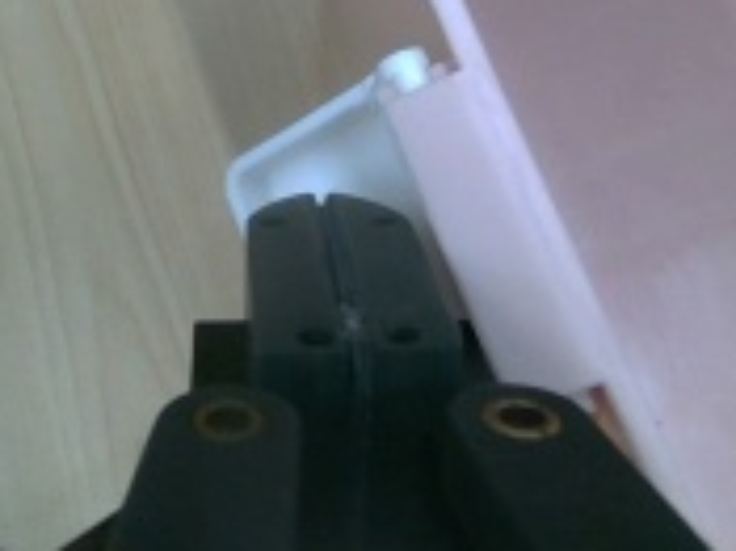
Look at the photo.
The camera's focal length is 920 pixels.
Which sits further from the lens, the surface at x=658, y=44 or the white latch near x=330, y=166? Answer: surface at x=658, y=44
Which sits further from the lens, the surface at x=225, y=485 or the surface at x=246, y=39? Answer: surface at x=246, y=39
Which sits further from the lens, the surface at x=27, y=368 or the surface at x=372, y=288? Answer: surface at x=27, y=368
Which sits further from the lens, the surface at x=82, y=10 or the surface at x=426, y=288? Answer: surface at x=82, y=10
